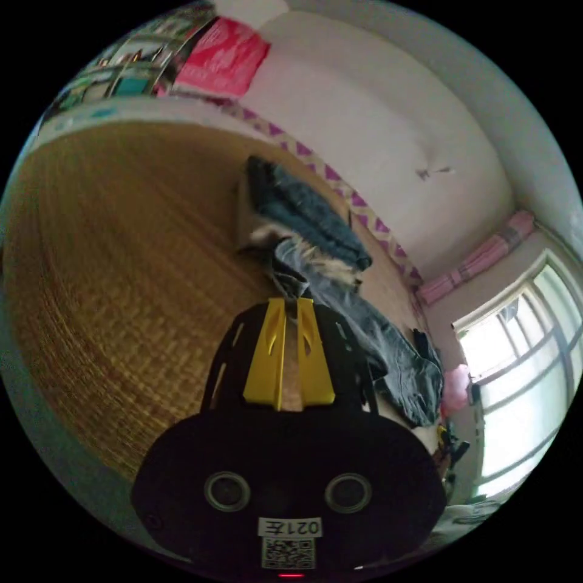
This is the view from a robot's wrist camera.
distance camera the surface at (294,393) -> I'd estimate 224 mm.
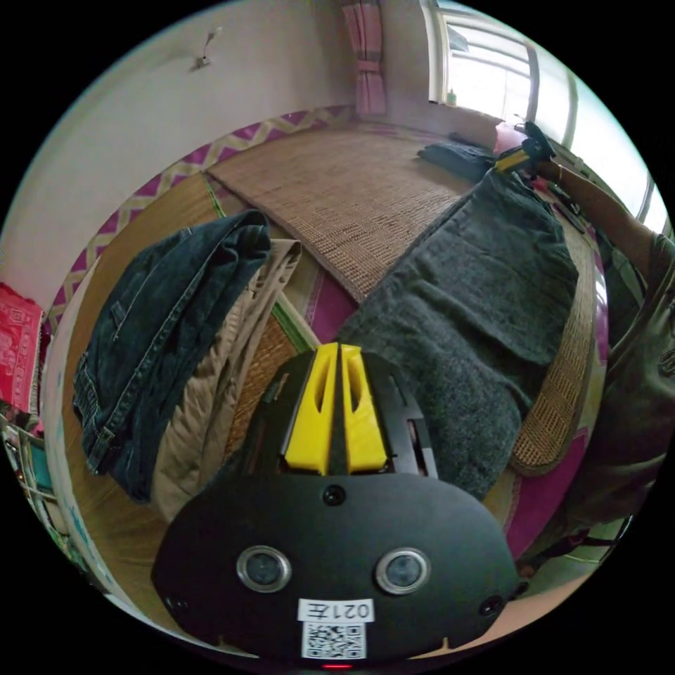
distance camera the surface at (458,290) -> I'd estimate 265 mm.
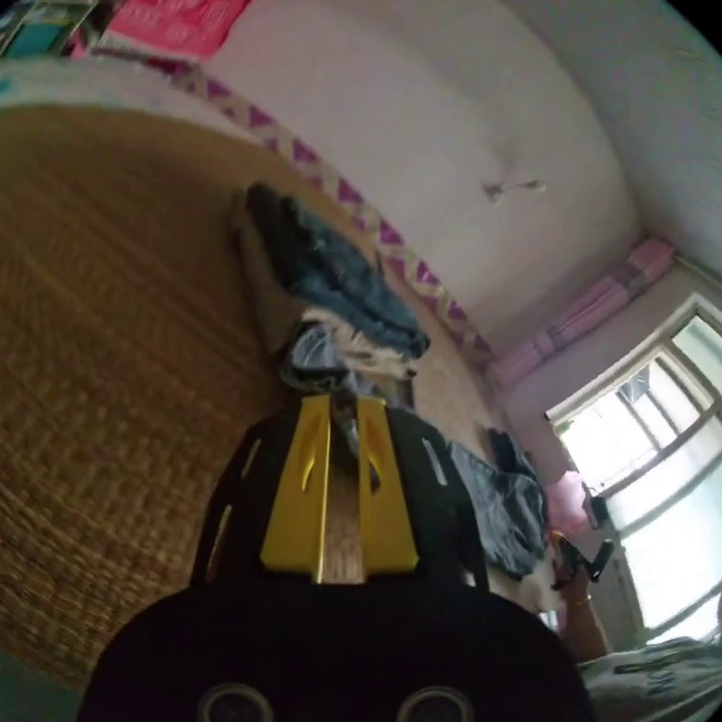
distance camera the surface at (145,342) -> I'd estimate 225 mm.
